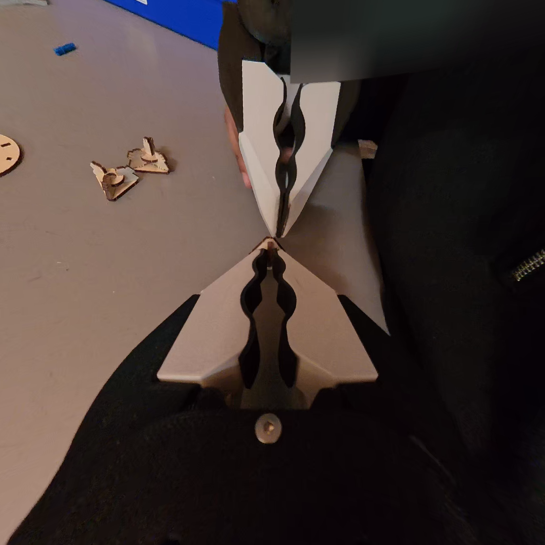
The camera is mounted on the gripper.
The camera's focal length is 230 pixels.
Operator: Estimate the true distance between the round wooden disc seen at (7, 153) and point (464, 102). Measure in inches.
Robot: 13.2 inches
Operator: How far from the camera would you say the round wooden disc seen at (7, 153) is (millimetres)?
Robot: 178 millimetres
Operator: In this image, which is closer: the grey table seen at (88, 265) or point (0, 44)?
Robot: the grey table seen at (88, 265)
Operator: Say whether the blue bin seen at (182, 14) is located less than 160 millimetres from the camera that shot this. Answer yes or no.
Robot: no
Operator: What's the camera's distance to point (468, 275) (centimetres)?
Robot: 14.2 centimetres
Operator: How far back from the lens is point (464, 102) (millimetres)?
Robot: 152 millimetres
